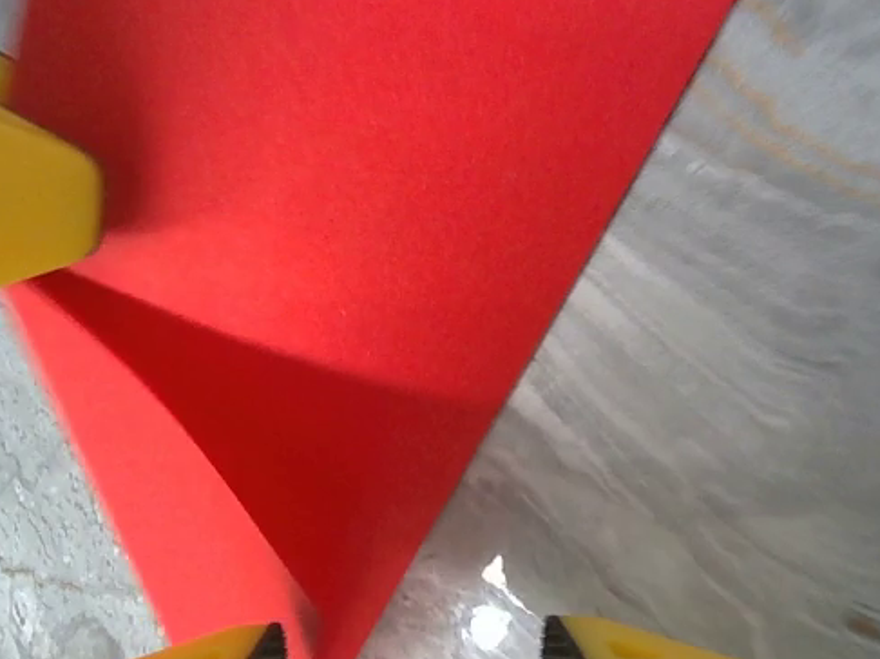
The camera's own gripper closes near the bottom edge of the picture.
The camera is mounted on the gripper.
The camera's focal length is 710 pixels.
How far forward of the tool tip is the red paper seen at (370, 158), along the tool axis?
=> About 0.045m.
